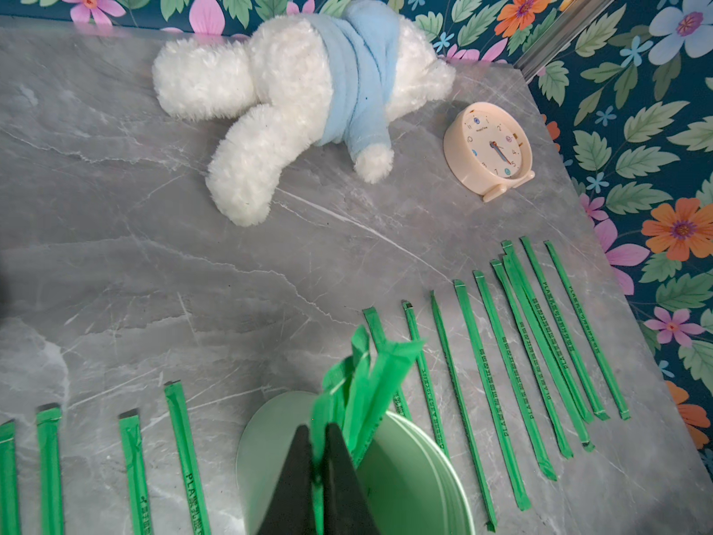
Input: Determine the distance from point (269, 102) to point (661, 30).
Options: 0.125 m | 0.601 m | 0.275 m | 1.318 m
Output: 0.601 m
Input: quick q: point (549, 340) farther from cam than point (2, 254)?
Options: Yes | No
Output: Yes
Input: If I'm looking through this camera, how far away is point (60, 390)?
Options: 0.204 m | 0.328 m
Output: 0.204 m
